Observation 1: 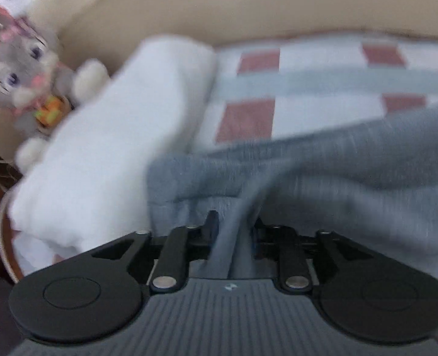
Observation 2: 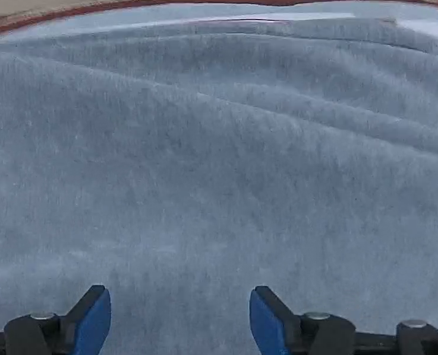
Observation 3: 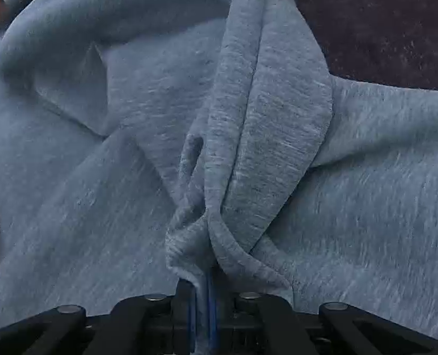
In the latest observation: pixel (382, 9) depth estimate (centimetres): 21
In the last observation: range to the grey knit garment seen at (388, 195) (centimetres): 14
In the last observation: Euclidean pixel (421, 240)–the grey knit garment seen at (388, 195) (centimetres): 2
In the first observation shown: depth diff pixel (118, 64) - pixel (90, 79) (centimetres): 7
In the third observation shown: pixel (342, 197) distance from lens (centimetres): 15
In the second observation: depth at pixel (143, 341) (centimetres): 17
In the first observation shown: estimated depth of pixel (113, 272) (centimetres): 6
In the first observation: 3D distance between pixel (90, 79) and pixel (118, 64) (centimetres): 10
